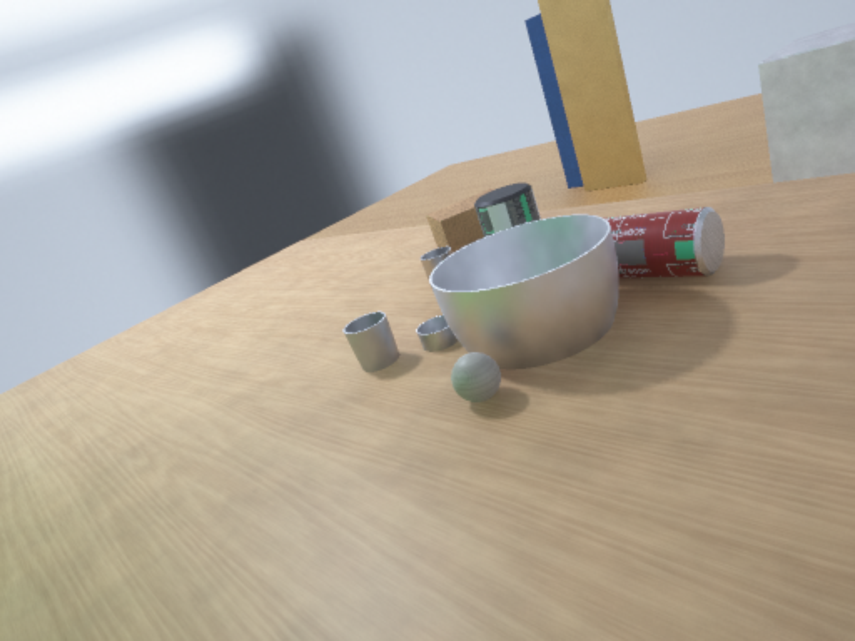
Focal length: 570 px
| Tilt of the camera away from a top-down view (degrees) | 69 |
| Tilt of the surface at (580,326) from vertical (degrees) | 14 |
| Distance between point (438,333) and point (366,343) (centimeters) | 7.8 |
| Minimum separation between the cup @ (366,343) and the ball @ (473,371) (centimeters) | 13.6 |
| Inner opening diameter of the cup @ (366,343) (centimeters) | 4.7 |
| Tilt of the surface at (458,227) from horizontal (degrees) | 90 |
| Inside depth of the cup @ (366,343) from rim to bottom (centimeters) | 4.4 |
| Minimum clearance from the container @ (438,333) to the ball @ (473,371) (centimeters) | 10.7 |
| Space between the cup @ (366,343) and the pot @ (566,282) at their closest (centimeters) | 7.3 |
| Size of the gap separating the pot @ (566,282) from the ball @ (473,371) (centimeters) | 1.5 |
